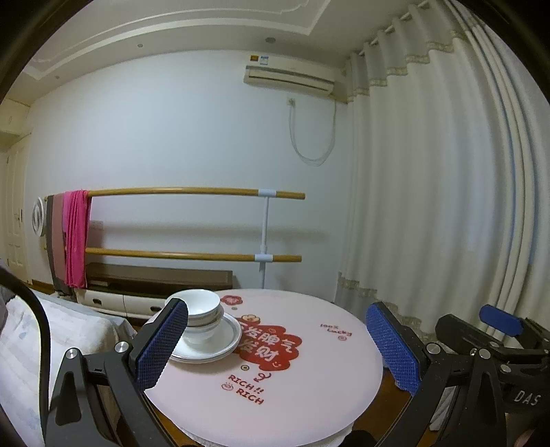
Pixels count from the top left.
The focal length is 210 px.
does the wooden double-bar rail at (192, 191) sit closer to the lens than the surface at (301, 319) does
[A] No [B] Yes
[A] No

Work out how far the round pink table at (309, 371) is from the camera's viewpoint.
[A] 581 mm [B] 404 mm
[B] 404 mm

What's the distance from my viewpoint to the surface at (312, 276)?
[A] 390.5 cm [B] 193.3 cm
[B] 193.3 cm

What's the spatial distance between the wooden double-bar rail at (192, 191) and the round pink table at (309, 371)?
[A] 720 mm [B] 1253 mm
[B] 1253 mm

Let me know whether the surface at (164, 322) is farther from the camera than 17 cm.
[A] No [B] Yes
[A] No

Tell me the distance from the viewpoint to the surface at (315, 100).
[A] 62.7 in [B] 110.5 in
[A] 62.7 in

